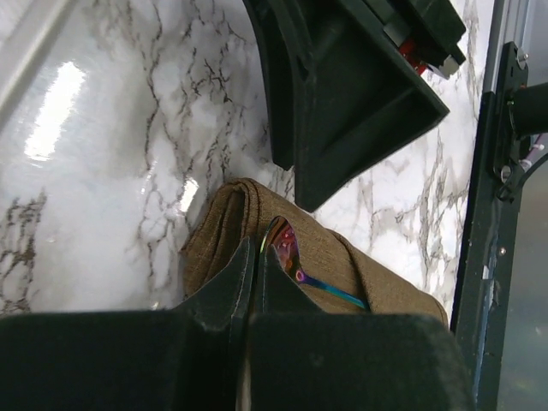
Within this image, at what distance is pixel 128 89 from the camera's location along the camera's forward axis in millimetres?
163

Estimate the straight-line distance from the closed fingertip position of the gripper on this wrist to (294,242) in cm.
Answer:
2.5

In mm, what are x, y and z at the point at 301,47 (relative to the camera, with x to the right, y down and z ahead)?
(8, -52, 106)

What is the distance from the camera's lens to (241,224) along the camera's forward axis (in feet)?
0.550

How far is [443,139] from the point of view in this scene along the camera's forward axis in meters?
0.350

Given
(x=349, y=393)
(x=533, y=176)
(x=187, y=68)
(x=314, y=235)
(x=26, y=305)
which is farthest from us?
(x=533, y=176)

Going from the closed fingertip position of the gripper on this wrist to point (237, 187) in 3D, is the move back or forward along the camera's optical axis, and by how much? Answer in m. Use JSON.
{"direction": "forward", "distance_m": 0.027}

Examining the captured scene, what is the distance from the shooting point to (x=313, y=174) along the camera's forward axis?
0.514ft

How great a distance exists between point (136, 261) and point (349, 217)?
158 mm

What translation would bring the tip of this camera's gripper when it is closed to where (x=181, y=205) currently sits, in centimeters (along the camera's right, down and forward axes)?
(-4.4, -2.1, 2.9)

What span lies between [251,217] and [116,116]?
80 millimetres

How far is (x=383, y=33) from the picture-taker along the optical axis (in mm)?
108

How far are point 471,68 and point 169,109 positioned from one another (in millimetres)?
377

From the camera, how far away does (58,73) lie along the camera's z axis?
5.74 inches

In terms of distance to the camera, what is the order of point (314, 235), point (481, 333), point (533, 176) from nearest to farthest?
1. point (314, 235)
2. point (481, 333)
3. point (533, 176)

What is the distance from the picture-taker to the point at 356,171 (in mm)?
163

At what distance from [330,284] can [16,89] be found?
0.616ft

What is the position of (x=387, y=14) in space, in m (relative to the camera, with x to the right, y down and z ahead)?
(0.035, -0.061, 0.104)

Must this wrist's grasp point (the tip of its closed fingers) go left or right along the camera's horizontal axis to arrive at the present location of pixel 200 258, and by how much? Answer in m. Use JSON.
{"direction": "left", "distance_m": 0.031}

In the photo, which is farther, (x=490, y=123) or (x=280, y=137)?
(x=490, y=123)

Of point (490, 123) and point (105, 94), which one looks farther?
point (490, 123)

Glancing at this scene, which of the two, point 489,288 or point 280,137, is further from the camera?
point 489,288

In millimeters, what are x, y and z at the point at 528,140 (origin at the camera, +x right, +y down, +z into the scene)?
(365, -99, 480)

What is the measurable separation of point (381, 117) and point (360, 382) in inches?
5.22

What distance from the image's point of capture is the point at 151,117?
0.170m

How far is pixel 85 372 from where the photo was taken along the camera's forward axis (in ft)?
0.099

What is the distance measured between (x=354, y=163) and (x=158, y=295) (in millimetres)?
118
